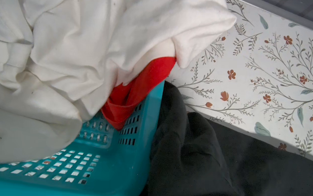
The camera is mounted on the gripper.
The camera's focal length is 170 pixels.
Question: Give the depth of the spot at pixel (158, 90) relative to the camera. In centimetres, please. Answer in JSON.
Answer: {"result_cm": 15.1}

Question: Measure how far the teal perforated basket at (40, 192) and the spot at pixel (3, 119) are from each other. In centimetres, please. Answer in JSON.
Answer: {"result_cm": 10.5}

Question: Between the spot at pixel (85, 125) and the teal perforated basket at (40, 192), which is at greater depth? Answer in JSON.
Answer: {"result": "spot at pixel (85, 125)"}

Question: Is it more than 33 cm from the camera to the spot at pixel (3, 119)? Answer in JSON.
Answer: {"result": false}

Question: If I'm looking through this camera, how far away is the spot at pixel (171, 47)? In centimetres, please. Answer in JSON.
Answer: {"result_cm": 14.9}

